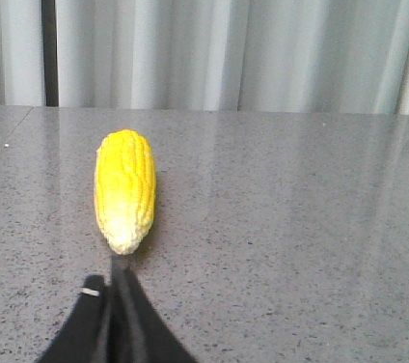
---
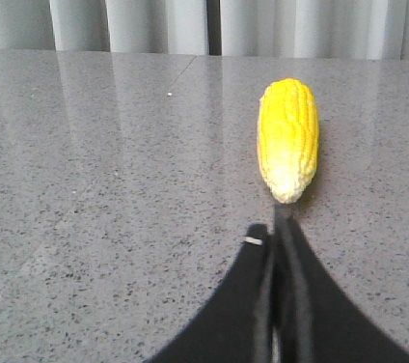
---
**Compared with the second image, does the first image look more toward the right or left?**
Right

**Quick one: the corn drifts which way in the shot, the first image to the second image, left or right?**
Right

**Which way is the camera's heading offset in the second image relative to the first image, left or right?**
Left

